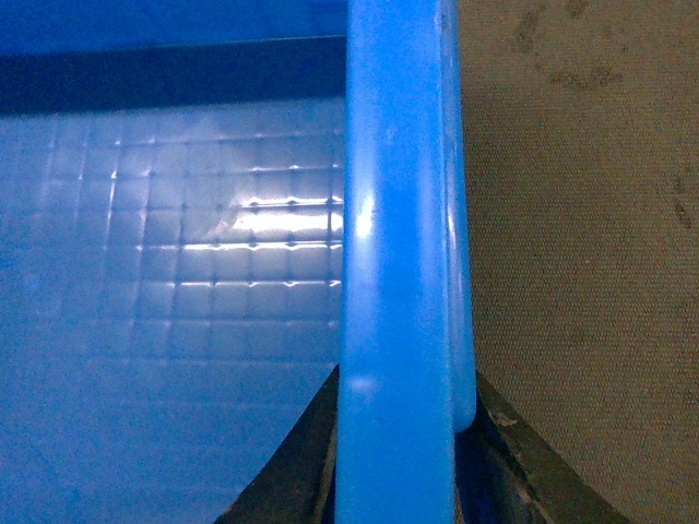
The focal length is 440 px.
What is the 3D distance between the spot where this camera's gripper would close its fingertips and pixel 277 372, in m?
0.130

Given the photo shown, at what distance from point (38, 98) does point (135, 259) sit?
0.414ft

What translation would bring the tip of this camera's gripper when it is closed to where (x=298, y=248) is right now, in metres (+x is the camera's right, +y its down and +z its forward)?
(-0.040, -0.035, 0.130)

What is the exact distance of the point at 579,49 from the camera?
26.1 cm

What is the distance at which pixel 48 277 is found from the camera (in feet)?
0.803

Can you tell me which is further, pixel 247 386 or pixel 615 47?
pixel 615 47

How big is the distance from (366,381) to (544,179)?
0.217 metres

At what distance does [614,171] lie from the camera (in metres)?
0.239

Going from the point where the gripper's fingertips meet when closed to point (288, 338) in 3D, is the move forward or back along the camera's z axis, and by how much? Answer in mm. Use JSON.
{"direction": "forward", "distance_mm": 120}

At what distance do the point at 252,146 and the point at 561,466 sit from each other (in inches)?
8.77

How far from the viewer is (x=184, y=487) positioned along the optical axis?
0.705 ft

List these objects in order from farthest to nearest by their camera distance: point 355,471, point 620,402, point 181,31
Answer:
1. point 181,31
2. point 620,402
3. point 355,471

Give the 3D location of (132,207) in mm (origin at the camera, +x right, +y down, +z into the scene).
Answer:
(-128, -36, 249)

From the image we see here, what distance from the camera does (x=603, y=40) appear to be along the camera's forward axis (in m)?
0.260

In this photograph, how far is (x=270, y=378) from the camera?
0.219m

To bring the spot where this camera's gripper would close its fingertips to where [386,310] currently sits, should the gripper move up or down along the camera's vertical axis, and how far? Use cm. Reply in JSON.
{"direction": "up", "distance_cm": 1.7}

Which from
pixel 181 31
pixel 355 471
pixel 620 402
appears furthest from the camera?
pixel 181 31

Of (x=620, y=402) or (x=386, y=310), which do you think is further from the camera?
(x=620, y=402)

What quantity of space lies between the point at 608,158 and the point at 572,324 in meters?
0.096

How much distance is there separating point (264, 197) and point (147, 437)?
13.8 centimetres

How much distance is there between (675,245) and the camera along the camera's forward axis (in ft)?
0.746

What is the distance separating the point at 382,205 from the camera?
68 mm

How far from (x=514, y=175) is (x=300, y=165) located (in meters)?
0.120

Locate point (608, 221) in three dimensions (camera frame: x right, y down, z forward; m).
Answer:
(0.135, -0.027, 0.234)

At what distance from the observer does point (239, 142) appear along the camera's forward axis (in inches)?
9.71

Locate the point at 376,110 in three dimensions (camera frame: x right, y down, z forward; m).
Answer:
(0.003, -0.026, 0.071)

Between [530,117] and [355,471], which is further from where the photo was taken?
[530,117]
